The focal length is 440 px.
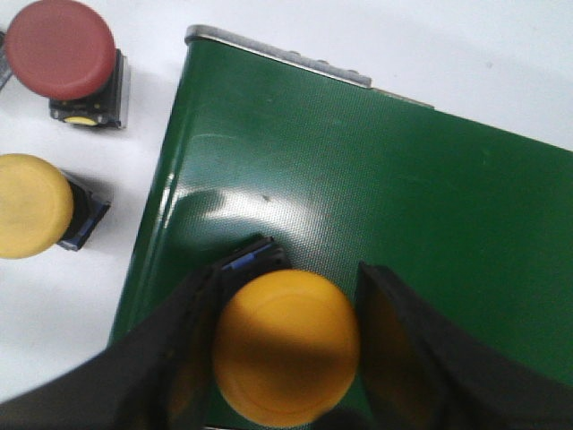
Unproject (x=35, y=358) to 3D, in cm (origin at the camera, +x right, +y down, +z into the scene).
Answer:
(-12.8, 8.3, 22.5)

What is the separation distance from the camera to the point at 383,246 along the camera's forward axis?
19.2 centimetres

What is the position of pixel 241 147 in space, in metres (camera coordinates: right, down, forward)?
(-0.019, -0.020, 0.180)

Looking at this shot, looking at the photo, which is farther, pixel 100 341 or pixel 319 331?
pixel 100 341

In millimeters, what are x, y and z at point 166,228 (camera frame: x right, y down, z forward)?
(-48, 13, 174)

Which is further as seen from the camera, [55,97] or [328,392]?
[55,97]

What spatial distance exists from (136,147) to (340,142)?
114 mm

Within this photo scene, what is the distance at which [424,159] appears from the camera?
19.6cm

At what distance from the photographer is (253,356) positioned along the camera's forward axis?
0.107 meters

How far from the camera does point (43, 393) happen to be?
0.063 meters

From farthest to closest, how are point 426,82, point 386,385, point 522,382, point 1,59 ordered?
1. point 426,82
2. point 1,59
3. point 386,385
4. point 522,382

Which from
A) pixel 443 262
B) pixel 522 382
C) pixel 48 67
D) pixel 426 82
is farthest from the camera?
pixel 426 82

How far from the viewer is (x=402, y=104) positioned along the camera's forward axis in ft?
0.639

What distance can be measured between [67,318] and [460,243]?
7.80 inches

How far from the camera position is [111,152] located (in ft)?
0.766

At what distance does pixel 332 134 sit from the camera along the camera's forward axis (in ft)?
0.616

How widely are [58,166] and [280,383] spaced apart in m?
0.178

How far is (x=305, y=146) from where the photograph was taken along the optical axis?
0.608 ft

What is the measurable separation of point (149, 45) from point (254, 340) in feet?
0.620

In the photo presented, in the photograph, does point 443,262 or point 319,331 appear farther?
point 443,262

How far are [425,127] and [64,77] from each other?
0.148m

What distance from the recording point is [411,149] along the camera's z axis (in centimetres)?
19.5

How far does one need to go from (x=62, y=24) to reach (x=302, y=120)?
97 mm
